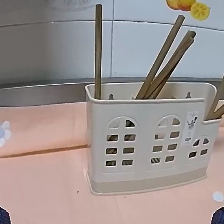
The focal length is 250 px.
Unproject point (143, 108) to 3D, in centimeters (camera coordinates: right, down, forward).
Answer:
(3.7, -0.5, 29.6)

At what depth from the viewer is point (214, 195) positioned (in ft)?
1.132

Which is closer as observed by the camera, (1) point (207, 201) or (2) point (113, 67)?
(1) point (207, 201)

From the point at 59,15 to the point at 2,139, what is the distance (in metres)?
0.238

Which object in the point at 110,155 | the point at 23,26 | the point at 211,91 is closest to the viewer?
the point at 110,155

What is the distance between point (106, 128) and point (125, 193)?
108 millimetres

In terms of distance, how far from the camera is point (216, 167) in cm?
41.1

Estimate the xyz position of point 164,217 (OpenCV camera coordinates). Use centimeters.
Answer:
(6.9, 13.7, 30.4)

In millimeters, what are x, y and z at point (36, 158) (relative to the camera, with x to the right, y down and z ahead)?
(-130, 79, 416)

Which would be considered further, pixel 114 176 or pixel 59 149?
pixel 59 149

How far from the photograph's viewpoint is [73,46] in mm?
434

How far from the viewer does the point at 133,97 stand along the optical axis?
0.355m

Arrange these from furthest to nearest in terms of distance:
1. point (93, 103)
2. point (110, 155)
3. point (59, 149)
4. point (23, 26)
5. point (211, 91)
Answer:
point (59, 149) > point (23, 26) > point (211, 91) > point (110, 155) > point (93, 103)

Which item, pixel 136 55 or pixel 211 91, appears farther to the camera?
pixel 136 55

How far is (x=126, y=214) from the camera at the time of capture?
308mm

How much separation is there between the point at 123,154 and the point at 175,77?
247 mm

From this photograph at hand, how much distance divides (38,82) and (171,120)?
0.812 feet

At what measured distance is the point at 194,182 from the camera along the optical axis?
0.372 metres

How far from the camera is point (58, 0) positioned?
39.5 cm

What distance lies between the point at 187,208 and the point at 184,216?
0.018m

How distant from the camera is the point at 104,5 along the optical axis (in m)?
0.416

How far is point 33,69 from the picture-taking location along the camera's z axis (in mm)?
433

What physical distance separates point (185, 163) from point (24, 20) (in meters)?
0.351
